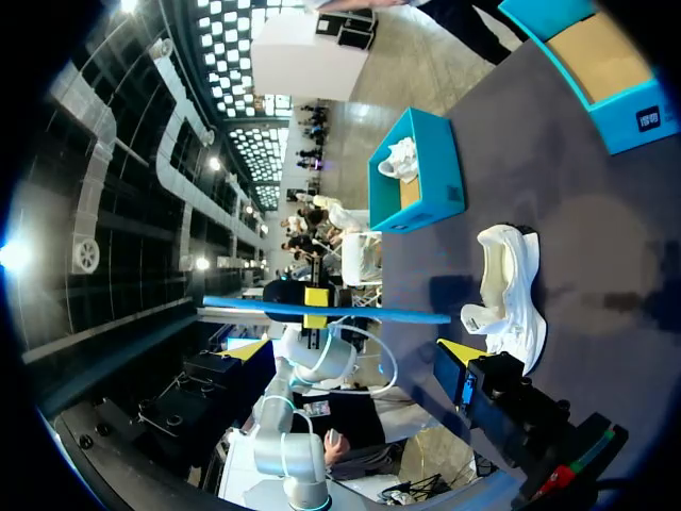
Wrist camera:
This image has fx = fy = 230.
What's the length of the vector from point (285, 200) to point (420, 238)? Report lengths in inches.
Roughly 290.7in.

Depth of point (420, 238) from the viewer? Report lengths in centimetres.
Around 74.7cm.

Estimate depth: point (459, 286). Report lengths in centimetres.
Maybe 55.2cm.

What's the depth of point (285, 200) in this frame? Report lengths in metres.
Its depth is about 7.326m.

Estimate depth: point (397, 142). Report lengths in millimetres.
Depth: 676mm.

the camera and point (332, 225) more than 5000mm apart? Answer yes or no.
no

